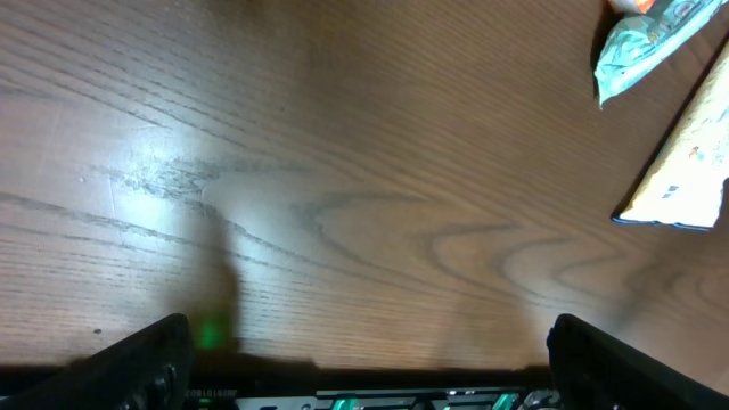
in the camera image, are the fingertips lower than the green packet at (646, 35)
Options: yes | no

yes

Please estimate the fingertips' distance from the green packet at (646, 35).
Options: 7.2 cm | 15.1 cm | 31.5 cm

31.5 cm

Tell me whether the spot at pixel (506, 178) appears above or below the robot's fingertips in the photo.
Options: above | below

above

